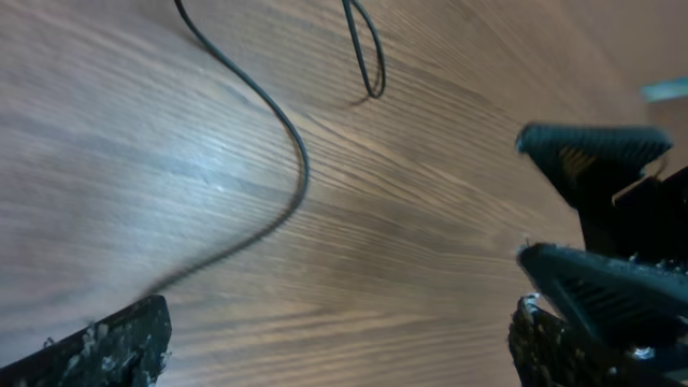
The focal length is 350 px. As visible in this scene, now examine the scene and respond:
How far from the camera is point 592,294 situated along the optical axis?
15.3cm

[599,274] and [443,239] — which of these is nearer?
[599,274]

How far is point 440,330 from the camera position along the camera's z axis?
1.306ft

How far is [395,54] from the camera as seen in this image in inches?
14.54

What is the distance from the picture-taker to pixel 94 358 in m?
0.07

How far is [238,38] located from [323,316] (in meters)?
0.24

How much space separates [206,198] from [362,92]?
179mm

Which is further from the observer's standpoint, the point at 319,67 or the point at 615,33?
the point at 615,33

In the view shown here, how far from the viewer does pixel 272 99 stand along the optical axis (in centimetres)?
29.0

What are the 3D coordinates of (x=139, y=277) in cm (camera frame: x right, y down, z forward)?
(-13.8, 5.6, 23.3)

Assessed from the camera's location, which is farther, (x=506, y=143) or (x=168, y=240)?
(x=506, y=143)

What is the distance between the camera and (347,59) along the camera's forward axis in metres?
0.34

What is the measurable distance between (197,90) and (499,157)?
0.38 metres

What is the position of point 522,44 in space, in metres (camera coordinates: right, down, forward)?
(0.264, -0.222, 0.514)

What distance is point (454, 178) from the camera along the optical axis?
0.42 m

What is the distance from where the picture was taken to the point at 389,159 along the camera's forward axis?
0.36 m

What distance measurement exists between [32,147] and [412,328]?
0.35 m
